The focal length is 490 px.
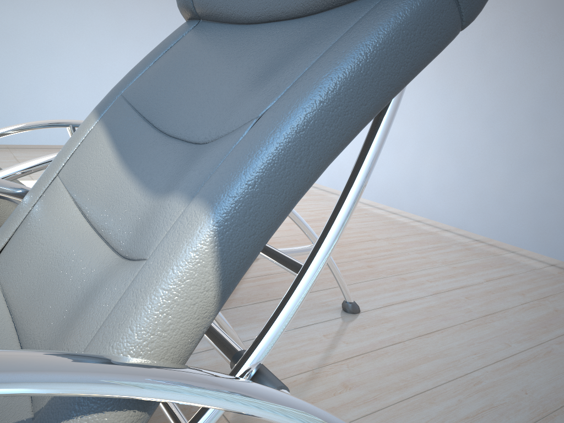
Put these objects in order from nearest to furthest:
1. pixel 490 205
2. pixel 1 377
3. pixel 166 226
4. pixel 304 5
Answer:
1. pixel 1 377
2. pixel 166 226
3. pixel 304 5
4. pixel 490 205

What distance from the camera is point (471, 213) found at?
128 inches

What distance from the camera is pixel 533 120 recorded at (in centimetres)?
288

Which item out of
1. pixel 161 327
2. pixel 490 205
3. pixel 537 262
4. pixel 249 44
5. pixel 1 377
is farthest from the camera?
pixel 490 205

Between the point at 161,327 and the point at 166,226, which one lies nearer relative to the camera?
the point at 161,327

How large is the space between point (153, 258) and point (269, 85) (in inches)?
10.1

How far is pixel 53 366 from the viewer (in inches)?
14.3

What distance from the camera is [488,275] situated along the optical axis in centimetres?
257

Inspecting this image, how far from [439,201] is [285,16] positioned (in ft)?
9.54

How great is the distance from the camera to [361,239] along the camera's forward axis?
3041 mm

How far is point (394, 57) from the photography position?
1.73 ft

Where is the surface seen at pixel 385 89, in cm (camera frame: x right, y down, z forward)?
(11, -13, 53)

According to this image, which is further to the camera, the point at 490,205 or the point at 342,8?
the point at 490,205

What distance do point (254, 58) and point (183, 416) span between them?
23.3 inches

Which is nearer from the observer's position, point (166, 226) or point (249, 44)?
point (166, 226)

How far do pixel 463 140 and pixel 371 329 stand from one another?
6.26 ft

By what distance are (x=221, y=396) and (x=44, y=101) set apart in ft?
19.3

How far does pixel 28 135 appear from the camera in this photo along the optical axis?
552 cm

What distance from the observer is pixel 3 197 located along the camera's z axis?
1.23m

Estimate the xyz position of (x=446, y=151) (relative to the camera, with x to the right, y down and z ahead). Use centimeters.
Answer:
(114, -42, 339)

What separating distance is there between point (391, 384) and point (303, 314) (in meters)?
0.51

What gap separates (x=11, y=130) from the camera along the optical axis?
1.82m

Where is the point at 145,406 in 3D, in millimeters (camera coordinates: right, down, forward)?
(-131, 187, 468)
